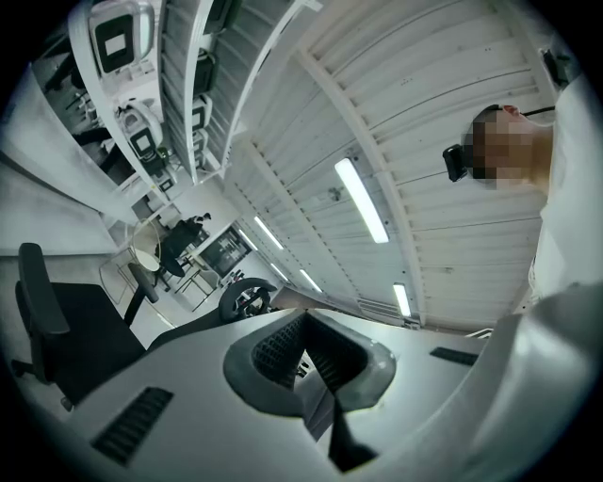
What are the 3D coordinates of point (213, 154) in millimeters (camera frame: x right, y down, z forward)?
(-1238, -1180, 1602)

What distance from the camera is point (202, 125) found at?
859 millimetres

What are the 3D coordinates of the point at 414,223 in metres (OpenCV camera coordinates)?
(1.552, -0.231, 1.691)

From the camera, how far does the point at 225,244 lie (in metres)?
5.293

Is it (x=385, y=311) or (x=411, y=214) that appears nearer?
(x=411, y=214)

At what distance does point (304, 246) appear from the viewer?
13.283 feet

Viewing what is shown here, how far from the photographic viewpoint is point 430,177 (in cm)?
120.6

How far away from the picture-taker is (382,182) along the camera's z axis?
1.452m

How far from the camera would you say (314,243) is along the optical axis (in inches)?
139.74

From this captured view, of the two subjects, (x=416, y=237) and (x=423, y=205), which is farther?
(x=416, y=237)

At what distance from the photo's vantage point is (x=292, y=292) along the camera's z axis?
222.80 inches

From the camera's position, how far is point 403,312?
2540 millimetres

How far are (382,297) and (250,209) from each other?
15.711ft

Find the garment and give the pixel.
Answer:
(320, 414)

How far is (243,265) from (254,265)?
1.479 ft

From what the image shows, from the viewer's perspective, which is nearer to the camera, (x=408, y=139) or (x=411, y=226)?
(x=408, y=139)

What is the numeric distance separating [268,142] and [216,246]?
4.417 metres

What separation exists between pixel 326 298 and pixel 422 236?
444.1 cm
